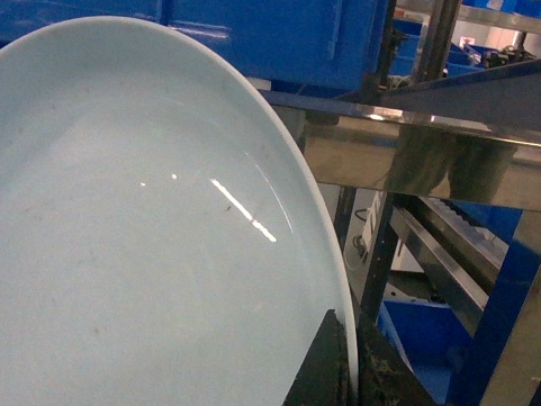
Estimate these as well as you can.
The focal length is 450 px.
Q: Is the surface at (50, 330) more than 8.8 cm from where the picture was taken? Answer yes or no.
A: yes
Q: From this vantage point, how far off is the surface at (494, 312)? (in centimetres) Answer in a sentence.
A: The surface at (494, 312) lies at roughly 31.7 cm from the camera.
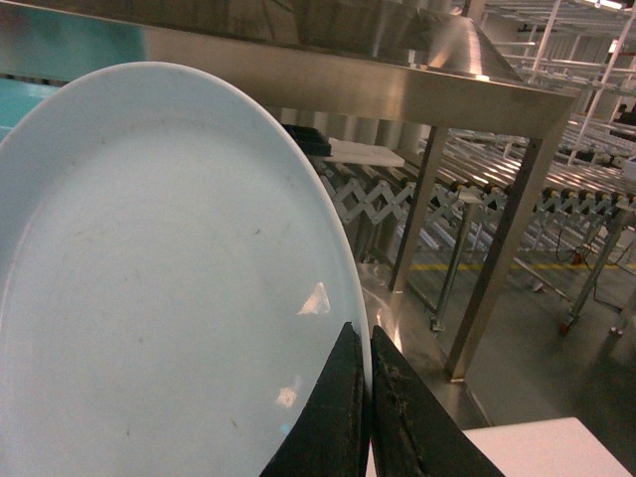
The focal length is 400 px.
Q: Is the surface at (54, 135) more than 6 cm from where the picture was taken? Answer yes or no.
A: yes
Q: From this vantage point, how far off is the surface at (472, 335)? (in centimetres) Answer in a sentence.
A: The surface at (472, 335) lies at roughly 91.4 cm from the camera.
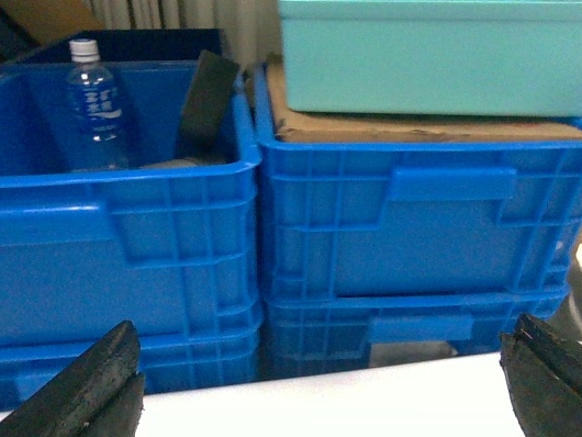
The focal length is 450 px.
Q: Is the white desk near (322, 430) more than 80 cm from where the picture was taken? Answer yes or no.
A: no
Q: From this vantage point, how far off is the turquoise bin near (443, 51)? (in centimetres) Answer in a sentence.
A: The turquoise bin near (443, 51) lies at roughly 40.2 cm from the camera.
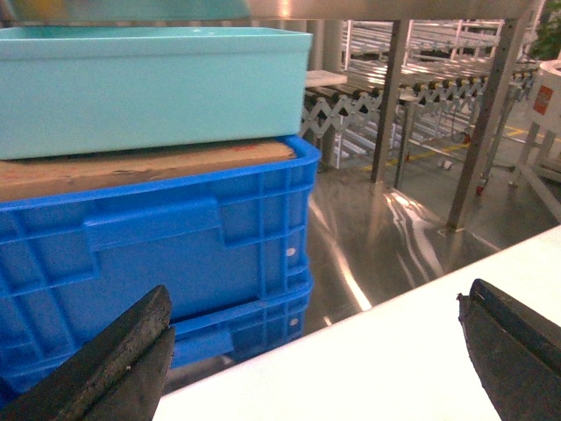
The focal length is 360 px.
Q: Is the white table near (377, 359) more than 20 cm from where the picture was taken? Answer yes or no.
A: yes
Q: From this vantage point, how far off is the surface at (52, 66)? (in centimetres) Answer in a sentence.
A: The surface at (52, 66) lies at roughly 30.6 cm from the camera.
